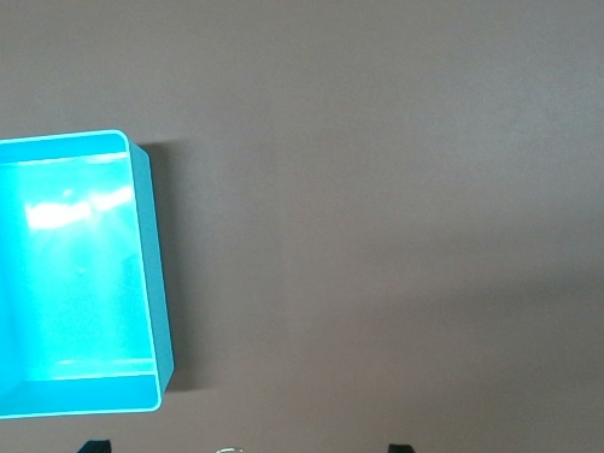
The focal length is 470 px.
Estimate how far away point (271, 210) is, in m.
0.606
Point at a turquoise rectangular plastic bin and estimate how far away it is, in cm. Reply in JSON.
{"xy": [44, 234], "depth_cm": 62.1}
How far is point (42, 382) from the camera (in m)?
0.651
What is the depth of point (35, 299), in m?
0.638
